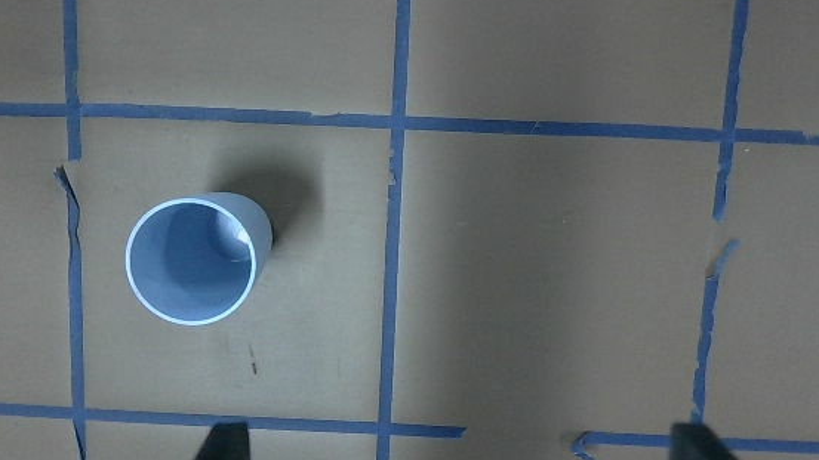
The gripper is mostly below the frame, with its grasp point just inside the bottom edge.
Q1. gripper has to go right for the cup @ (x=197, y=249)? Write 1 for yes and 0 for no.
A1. 0

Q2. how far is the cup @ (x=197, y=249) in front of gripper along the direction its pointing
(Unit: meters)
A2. 0.353

